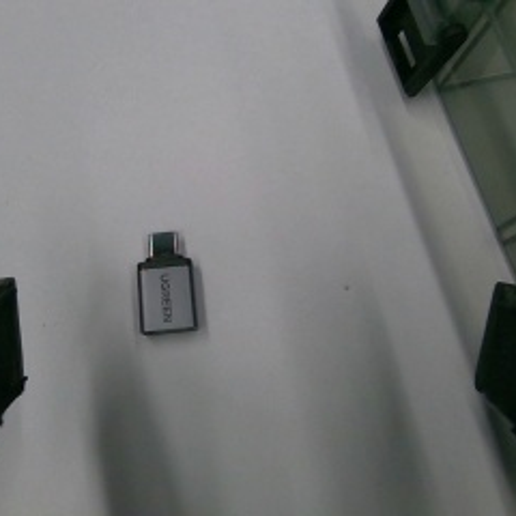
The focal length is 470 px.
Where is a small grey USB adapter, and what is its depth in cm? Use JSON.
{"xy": [166, 271], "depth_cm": 11.9}
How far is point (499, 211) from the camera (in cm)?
12.1
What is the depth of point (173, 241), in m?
0.12
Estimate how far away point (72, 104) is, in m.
0.14
